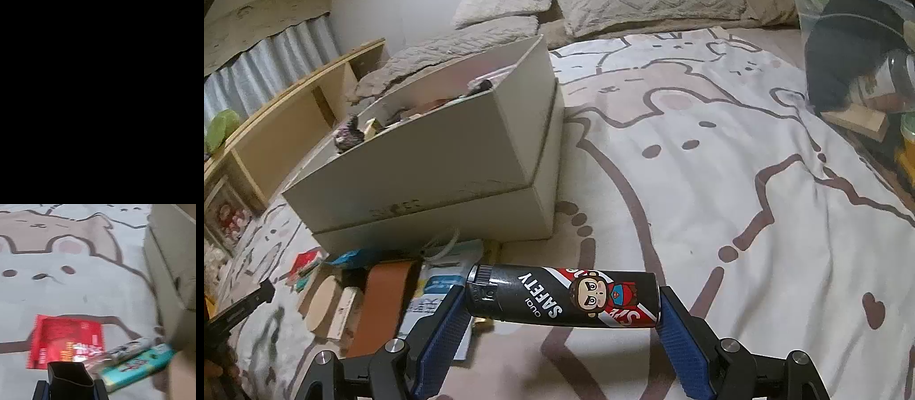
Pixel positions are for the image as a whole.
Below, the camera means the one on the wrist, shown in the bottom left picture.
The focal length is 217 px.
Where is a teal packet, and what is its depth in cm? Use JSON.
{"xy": [136, 368], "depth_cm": 17.1}
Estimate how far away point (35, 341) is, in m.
0.190
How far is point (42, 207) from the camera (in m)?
0.527
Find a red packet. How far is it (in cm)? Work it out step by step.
Pixel: (66, 342)
Endpoints: (31, 341), (104, 346)
Apparent span = √((104 − 31)² + (346 − 341)²) = 73 px
Real span ≈ 6.6 cm
Distance = focal length × real span ÷ apparent span = 217 × 6.6 ÷ 73 = 19.6 cm
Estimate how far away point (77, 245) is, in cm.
35.3
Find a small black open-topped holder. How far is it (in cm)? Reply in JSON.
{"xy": [70, 393], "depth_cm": 11.1}
